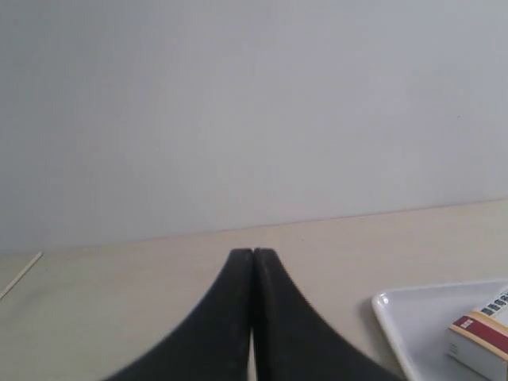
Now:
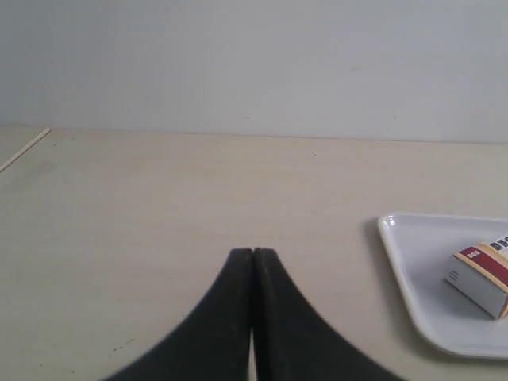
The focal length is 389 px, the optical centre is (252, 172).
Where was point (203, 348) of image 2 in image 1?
on the gripper
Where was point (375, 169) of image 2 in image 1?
[363, 246]
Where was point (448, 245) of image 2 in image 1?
[444, 316]
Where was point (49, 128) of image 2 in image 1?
[42, 252]
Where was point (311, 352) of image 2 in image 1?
on the gripper
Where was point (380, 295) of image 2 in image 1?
out of view
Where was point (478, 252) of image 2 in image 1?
[471, 321]
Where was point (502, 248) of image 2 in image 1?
[493, 312]
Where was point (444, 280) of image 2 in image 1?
[446, 355]
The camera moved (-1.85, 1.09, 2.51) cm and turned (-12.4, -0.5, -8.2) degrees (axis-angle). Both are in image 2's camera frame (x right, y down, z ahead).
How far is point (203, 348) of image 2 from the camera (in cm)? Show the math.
In image 1: it moves with the camera, so can't triangulate
Depth by eye ≈ 6.7 cm
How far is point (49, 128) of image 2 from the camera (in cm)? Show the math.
In image 1: (42, 252)
Lens distortion: small
Without the rotation = (42, 252) rotated by (12.4, 0.5, 8.2) degrees = (46, 137)
Disparity in y = 137 - 128 = 9 px, too small to triangulate
Depth by eye ≈ 68.0 cm
